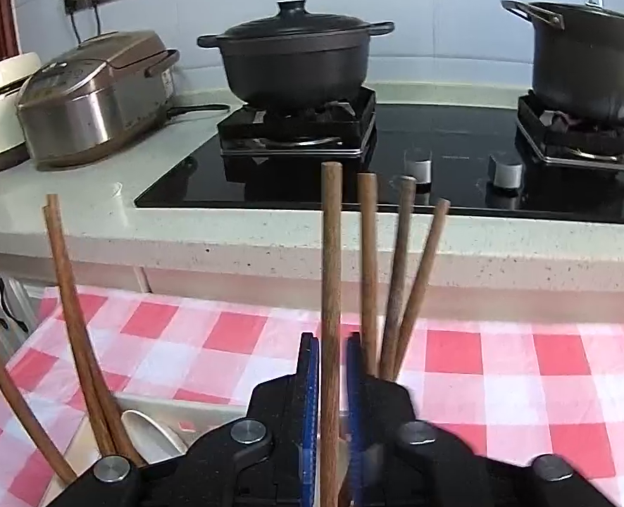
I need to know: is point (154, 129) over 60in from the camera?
No
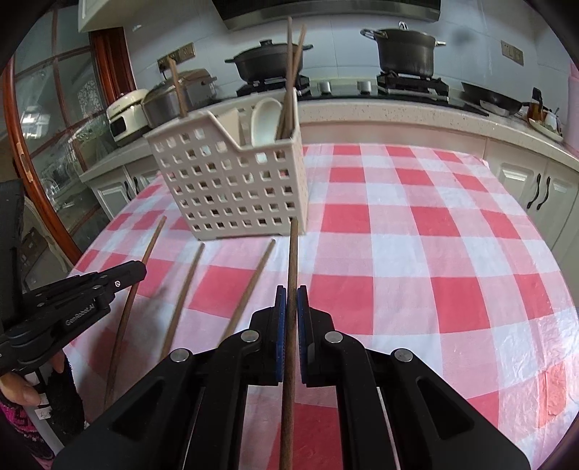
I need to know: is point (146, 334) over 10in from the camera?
No
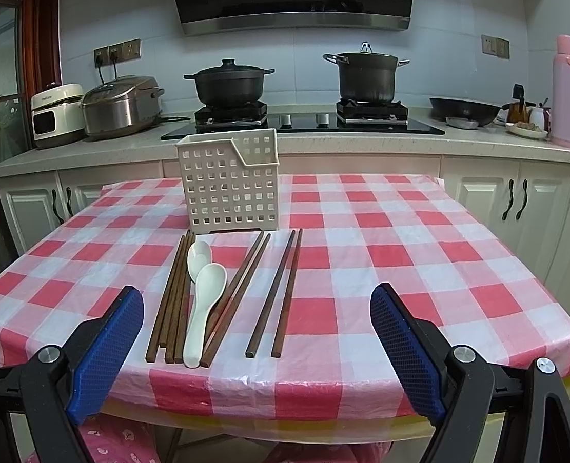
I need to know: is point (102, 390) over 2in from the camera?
Yes
